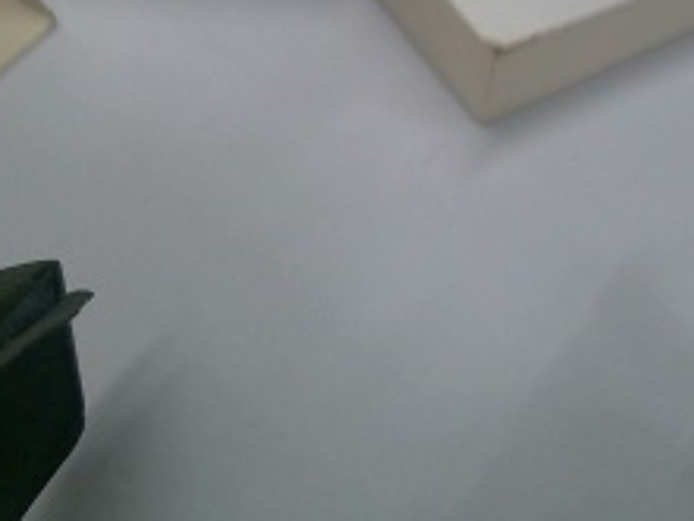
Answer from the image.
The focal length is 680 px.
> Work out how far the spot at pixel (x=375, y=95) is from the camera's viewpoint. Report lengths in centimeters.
13.5
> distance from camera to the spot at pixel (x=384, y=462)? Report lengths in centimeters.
10.1
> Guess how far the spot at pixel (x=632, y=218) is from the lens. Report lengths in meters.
0.122
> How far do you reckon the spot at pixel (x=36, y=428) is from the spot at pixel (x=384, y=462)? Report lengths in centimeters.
4.9
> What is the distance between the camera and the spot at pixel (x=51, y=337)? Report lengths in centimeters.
7.7
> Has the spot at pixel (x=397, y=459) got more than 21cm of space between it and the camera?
no
